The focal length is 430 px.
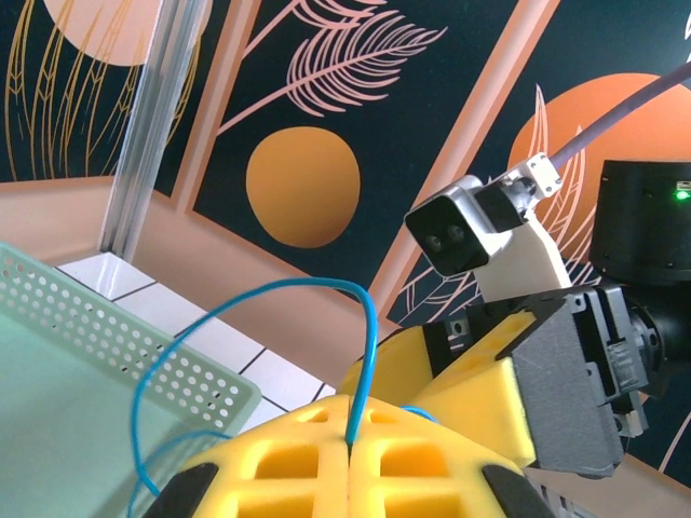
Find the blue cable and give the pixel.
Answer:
(371,337)

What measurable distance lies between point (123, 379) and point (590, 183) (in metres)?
0.58

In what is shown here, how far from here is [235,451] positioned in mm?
68

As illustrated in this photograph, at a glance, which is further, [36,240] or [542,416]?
[36,240]

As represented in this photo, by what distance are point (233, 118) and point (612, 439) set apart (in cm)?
60.6

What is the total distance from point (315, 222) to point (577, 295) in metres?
0.49

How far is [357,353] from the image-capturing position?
2.160 feet

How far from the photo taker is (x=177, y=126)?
65.3 cm

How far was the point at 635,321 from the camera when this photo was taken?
0.21 meters

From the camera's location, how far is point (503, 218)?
0.20 metres

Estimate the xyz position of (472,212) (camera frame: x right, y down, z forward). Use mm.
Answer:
(61, -23, 201)

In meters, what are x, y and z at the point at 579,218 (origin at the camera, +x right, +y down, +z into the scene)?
(0.295, -0.054, 0.531)

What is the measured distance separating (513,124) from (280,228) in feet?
1.15

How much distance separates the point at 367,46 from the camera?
55.0 centimetres

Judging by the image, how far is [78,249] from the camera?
653 millimetres

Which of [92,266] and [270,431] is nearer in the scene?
[270,431]

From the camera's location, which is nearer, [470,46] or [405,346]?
[405,346]

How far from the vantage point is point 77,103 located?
0.53m
